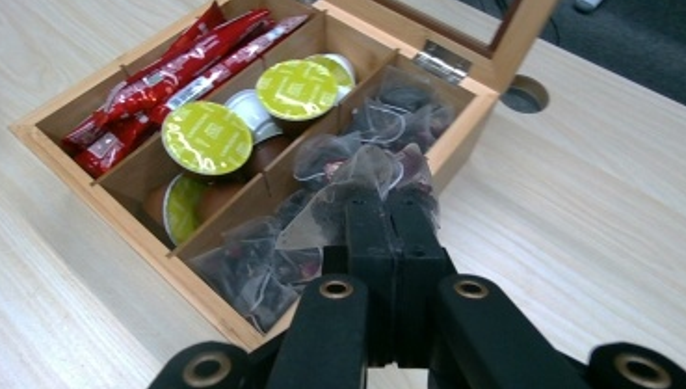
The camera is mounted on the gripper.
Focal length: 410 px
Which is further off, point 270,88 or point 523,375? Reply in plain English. Point 270,88, it's more distant.
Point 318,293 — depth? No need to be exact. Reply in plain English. Approximately 72 mm.
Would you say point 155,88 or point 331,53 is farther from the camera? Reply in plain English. Looks like point 331,53.
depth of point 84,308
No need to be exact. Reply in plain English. I'd say 271 mm.
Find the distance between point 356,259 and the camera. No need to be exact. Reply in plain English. Estimated at 80 mm.
